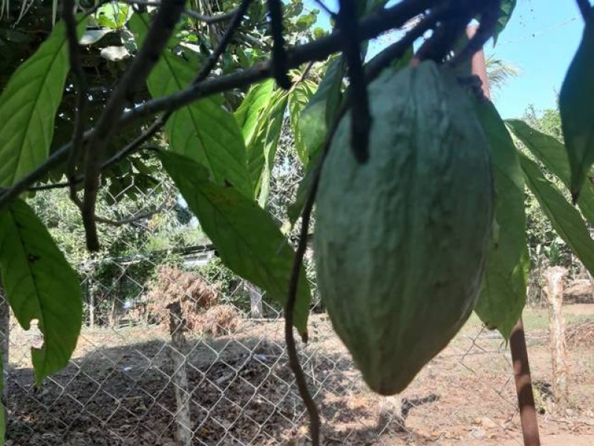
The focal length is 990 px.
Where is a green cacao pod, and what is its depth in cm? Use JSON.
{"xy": [405, 224], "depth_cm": 47.0}
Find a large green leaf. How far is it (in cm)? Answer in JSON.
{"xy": [510, 232], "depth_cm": 65.7}
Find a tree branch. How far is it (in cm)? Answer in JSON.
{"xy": [133, 217], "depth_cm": 87.9}
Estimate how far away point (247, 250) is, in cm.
68.4
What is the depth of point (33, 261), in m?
0.706
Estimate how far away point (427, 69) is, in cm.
49.7
